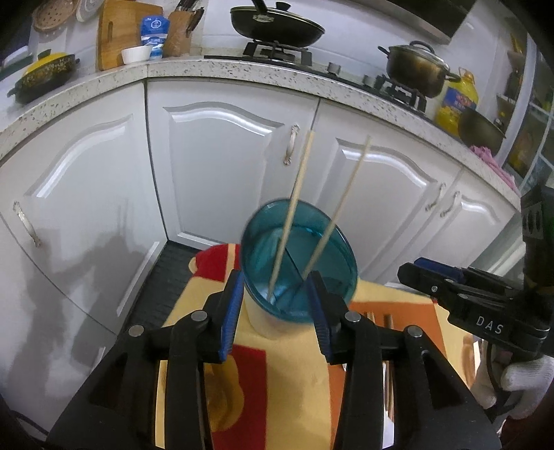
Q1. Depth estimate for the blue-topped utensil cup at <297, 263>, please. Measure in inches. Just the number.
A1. 9.7

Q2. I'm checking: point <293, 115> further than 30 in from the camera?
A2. No

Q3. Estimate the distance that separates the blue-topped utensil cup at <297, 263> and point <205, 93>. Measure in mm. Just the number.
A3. 439

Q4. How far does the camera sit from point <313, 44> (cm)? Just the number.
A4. 67.5

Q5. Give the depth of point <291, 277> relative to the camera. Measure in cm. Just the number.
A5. 23.0

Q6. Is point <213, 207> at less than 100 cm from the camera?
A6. Yes

